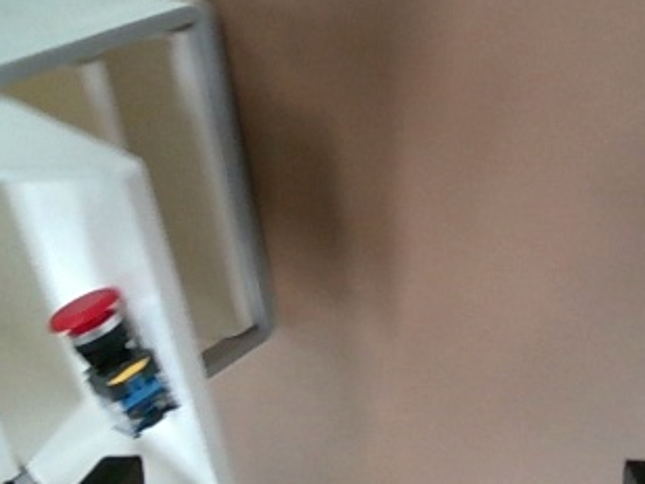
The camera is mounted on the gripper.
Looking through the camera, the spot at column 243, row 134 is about 59.1 centimetres away.
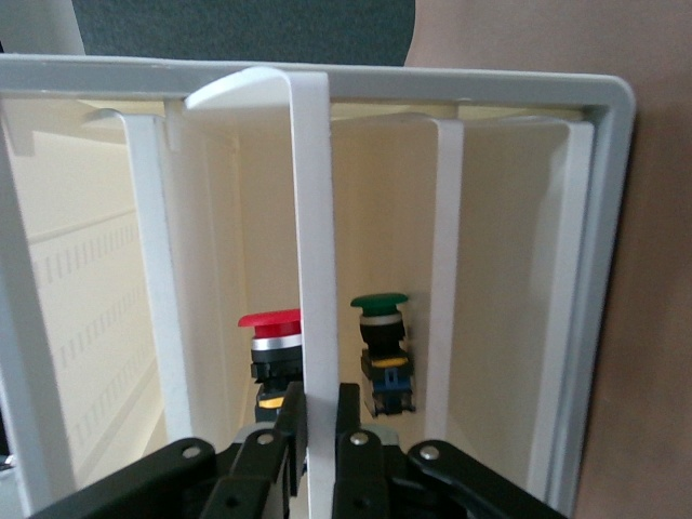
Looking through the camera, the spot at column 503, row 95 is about 18.2 centimetres away.
